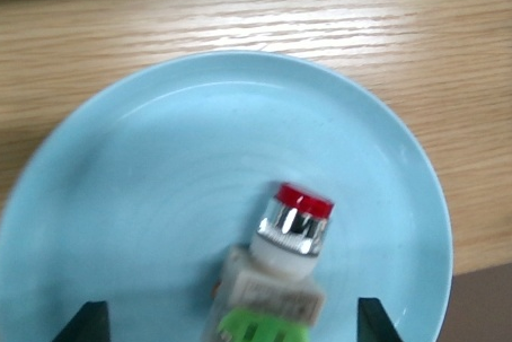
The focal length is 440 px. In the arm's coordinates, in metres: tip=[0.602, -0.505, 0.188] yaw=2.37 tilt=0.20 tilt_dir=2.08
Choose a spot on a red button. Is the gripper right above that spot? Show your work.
Red button: at (273, 290)
Going straight down, the gripper lands at: (231, 295)
Offset right in the picture ≈ 0.018 m
Offset up in the picture ≈ 0.000 m
Picture right, in the arm's axes = (cos(yaw), sin(yaw)) = (cos(2.37), sin(2.37)) = (-0.717, 0.697)
Picture up, in the arm's axes = (-sin(yaw), cos(yaw)) = (-0.697, -0.717)
Move = offset right · picture right + offset up · picture up = 0.018 · (-0.717, 0.697) + 0.000 · (-0.697, -0.717) = (-0.013, 0.013) m
New position = tip + move = (0.602, -0.505) + (-0.013, 0.013) = (0.589, -0.492) m
Length of the move = √((-0.013)² + 0.013²) = 0.018 m
Lined up (within 0.02 m)? 0.018 < 0.02, so yes
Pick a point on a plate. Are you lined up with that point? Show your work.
Plate: at (124, 209)
Going straight down, the gripper lands at: (231, 295)
Offset right in the picture ≈ -0.042 m
Offset up in the picture ≈ 0.035 m
Picture right, in the arm's axes = (cos(yaw), sin(yaw)) = (cos(2.37), sin(2.37)) = (-0.717, 0.697)
Picture up, in the arm's axes = (-sin(yaw), cos(yaw)) = (-0.697, -0.717)
Move = offset right · picture right + offset up · picture up = -0.042 · (-0.717, 0.697) + 0.035 · (-0.697, -0.717) = (0.006, -0.054) m
New position = tip + move = (0.602, -0.505) + (0.006, -0.054) = (0.608, -0.559) m
Length of the move = √(0.006² + (-0.054)²) = 0.054 m
Lined up (within 0.02 m)? 0.054 ≥ 0.02, so no
